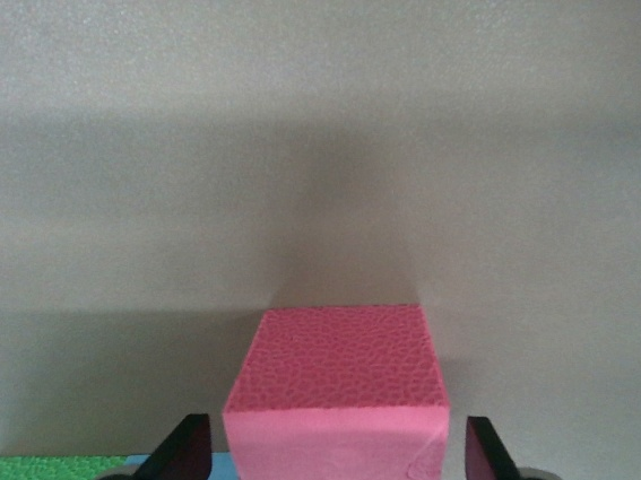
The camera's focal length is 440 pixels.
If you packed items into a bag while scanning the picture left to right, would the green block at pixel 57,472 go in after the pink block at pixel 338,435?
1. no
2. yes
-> 1.
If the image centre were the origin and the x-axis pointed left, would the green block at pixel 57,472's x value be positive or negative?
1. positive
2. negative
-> 1.
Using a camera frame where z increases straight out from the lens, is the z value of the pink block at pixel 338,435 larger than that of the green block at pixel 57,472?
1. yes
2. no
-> 2.
